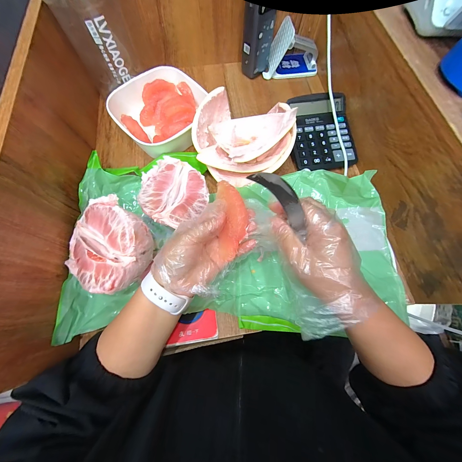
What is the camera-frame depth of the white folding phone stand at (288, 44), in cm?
44.4
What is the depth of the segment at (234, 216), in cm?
23.7
